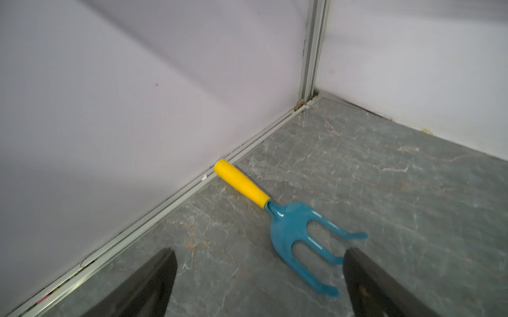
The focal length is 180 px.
The blue garden fork is located fourteen centimetres from the end effector's fingertips.
